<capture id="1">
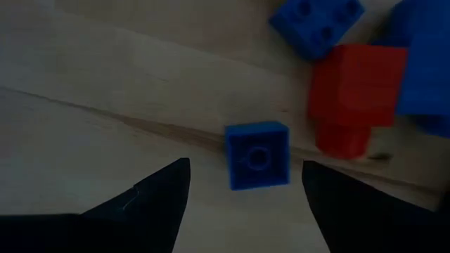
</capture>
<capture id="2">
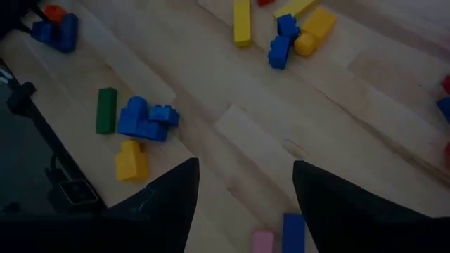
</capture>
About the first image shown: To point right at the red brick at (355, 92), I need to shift 52 mm to the right and 33 mm up.
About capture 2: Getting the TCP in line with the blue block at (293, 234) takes 67 mm to the right and 156 mm down.
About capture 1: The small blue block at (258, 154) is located 18 mm from the end effector's fingertips.
